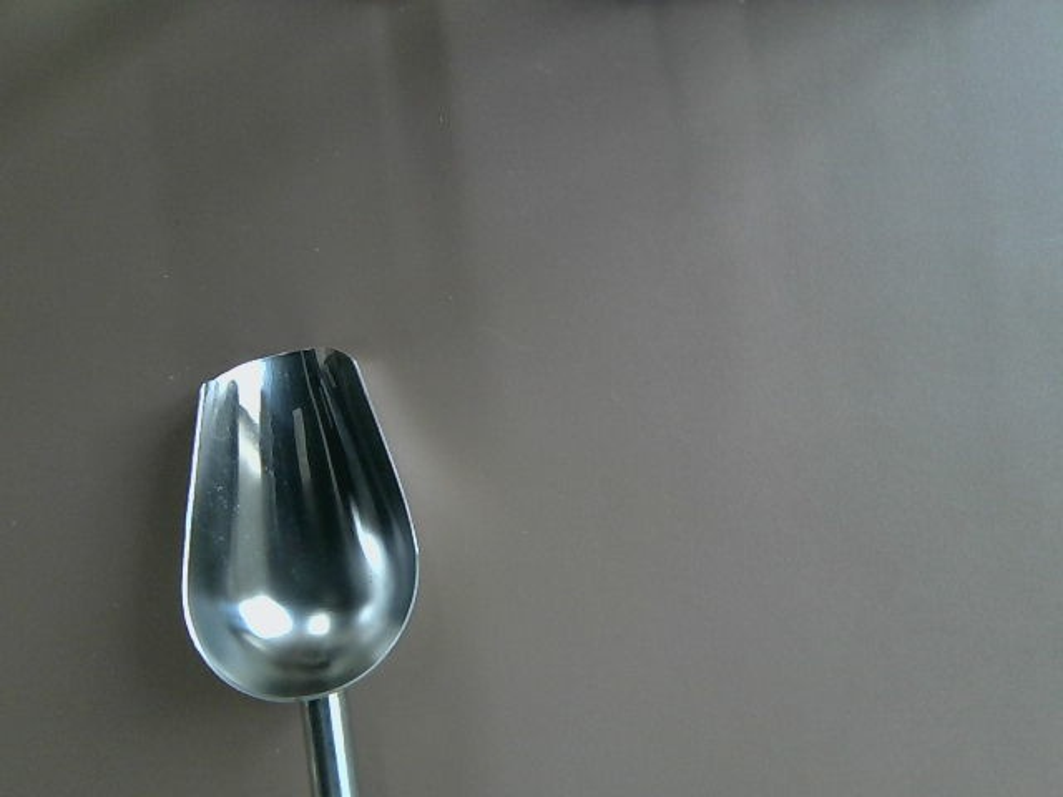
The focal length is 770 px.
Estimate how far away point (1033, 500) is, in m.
0.337
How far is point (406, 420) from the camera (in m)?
0.348
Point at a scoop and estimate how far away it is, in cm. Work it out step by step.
Position in the image: (301, 543)
Opposite edges: (183, 572), (417, 572)
Size in the image = 417 − 183 = 234 px
Actual size ≈ 9.4 cm
Distance from the camera = focal length × actual size ÷ size in the image = 770 × 9.4 ÷ 234 = 30.9 cm
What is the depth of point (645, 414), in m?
0.344
